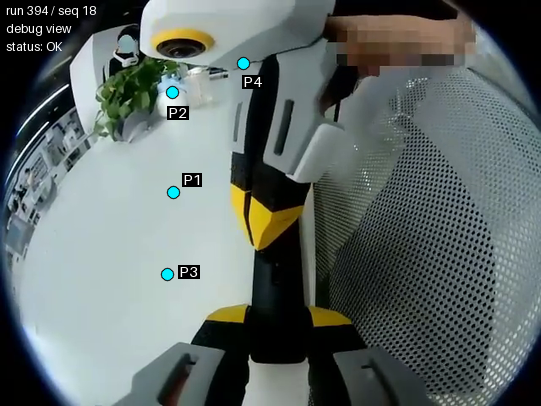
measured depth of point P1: 21.4cm
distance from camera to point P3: 14.4cm
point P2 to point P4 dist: 54.5cm
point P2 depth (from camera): 39.5cm
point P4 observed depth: 7.3cm
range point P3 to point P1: 11.9cm
